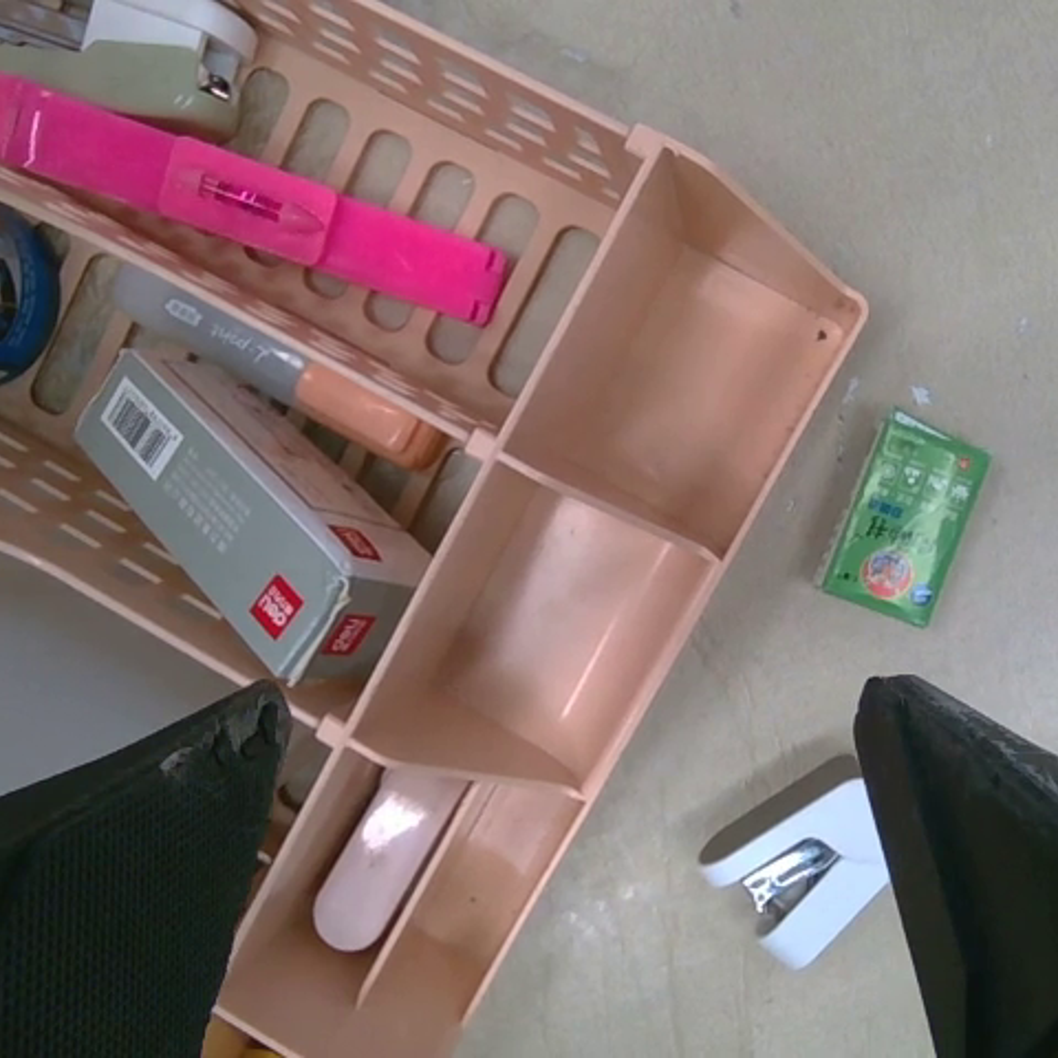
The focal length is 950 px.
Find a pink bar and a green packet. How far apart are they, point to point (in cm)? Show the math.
Pink bar: pixel (51, 133), depth ≈ 27.8 cm
Green packet: pixel (920, 483), depth ≈ 28.1 cm
Difference across the image ≈ 27.8 cm
Depth difference = 28.1 − 27.8 = 0.3 cm
Distance = √(difference across the image² + depth difference²) = √(27.8² + 0.3²) = 27.8 cm
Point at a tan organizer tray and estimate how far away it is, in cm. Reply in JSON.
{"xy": [622, 402], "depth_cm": 30.5}
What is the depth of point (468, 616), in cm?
28.6
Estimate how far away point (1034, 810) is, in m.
0.097
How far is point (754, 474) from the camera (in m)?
0.302
